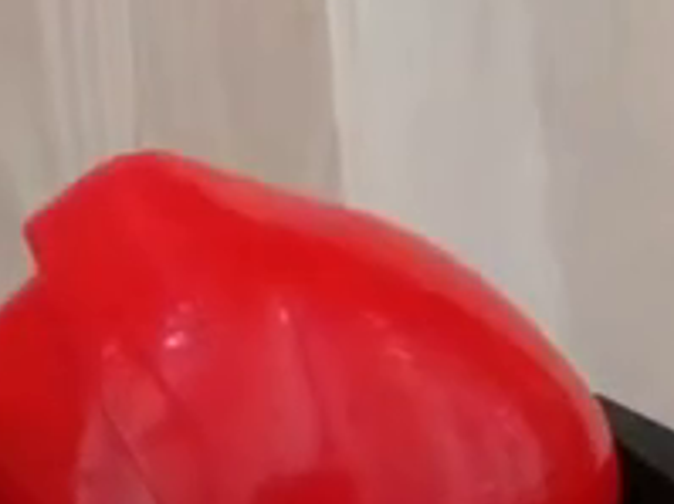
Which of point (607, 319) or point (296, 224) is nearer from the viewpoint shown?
point (296, 224)

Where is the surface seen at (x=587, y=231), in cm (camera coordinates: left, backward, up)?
(-5.4, -25.7, 0.5)

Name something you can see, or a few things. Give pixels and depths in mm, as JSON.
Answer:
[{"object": "red fruit", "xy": [279, 502], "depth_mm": 75}]

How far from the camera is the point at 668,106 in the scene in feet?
0.86

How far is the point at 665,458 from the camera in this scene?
0.09 m

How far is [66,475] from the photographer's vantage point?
7.7 cm

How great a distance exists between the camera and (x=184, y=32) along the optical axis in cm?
26.0

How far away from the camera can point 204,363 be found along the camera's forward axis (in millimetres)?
77

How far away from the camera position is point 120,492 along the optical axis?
76mm

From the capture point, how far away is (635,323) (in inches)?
10.04

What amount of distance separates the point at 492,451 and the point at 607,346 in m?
0.18

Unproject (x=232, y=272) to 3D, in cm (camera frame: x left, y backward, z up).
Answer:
(0.8, -8.2, -0.2)

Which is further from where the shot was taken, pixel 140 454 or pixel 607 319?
pixel 607 319

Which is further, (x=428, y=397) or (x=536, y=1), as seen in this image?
(x=536, y=1)

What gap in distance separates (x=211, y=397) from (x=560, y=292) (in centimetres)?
18.8

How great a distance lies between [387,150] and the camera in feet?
0.85
